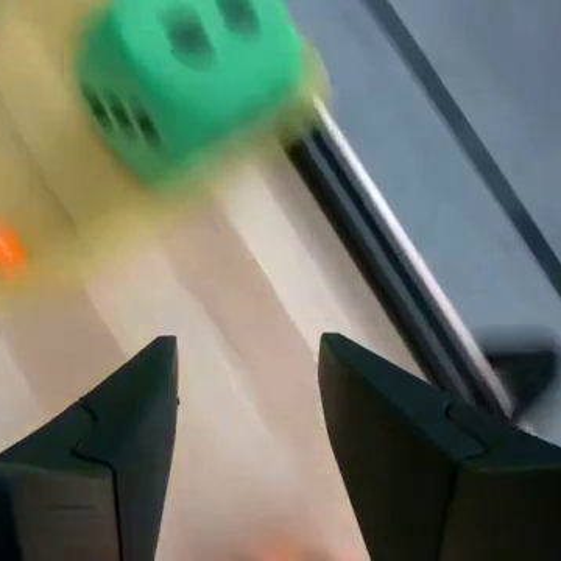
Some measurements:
Up or down from the gripper's aim in the wrist cam: how far to the green die @ (190, 63)? Answer in cm.
Answer: up 6.5 cm
Could you estimate how far the green die @ (190, 63) is from the camera? Answer in cm.
Answer: 20.3 cm
For the next grasp on the green die @ (190, 63), shift left or shift right?
Answer: left
